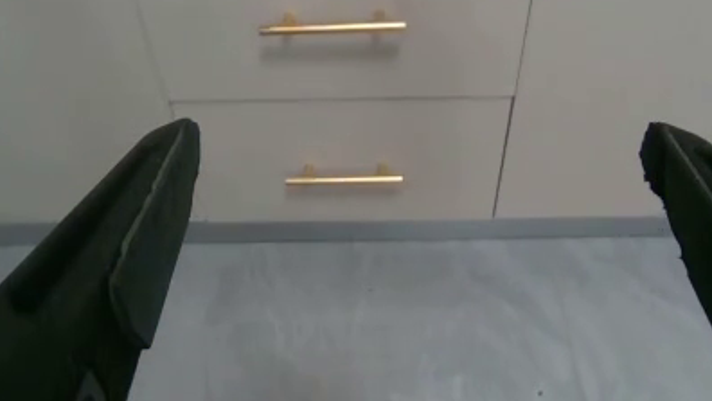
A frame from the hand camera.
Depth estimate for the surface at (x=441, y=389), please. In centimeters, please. Roughly 74.3 cm from the viewpoint.
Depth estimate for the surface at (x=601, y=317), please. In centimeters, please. Roughly 77.6 cm from the viewpoint.
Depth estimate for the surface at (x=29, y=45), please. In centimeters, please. Roughly 64.3 cm from the viewpoint.
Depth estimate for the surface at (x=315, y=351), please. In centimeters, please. Roughly 78.5 cm from the viewpoint.
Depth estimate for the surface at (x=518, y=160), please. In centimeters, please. Roughly 76.8 cm from the viewpoint.
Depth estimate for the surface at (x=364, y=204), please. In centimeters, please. Roughly 85.6 cm from the viewpoint.
